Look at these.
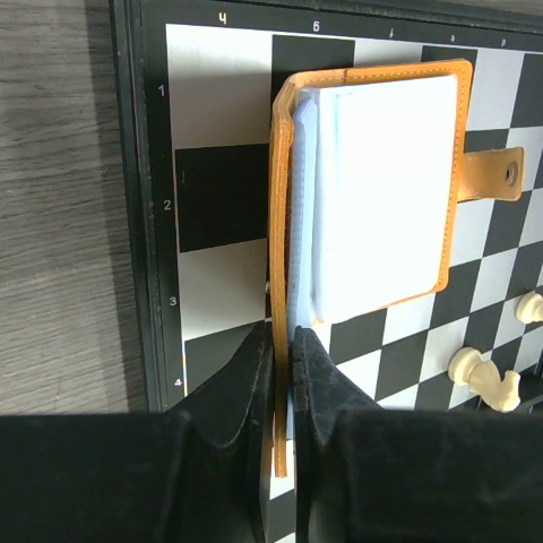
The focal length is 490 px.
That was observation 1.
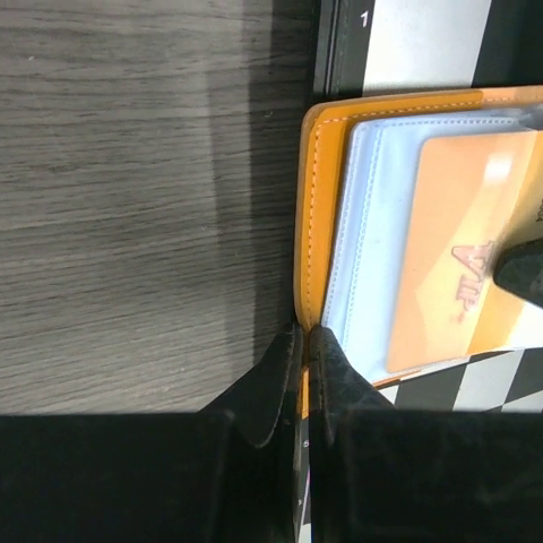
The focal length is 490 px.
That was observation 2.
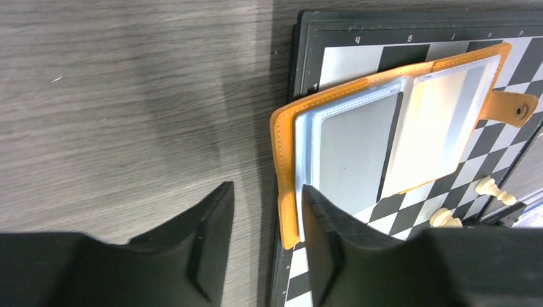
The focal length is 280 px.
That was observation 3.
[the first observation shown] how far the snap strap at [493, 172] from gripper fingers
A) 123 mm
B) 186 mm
A
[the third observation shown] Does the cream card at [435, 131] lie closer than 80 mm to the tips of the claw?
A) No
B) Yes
A
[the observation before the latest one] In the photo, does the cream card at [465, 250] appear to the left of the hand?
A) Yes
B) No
B
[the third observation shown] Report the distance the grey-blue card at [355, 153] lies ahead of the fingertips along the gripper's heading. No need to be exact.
17 mm
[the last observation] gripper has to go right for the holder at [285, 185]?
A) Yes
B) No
A
